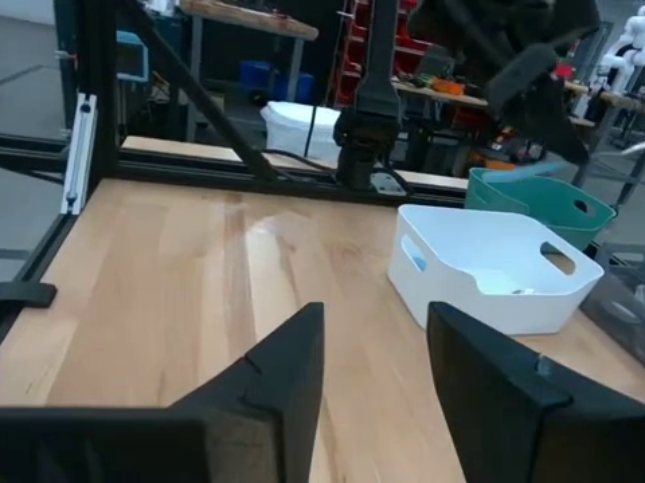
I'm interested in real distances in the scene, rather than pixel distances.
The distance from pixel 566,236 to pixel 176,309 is 549 mm.
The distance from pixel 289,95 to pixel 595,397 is 3136 mm.
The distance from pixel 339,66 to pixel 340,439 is 3444 mm.
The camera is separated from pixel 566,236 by 626 mm.
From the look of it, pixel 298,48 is 2761 mm from the camera.
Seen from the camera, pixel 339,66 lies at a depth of 3390 mm.
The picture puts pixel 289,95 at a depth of 3008 mm.
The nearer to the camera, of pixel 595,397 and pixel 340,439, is pixel 595,397.
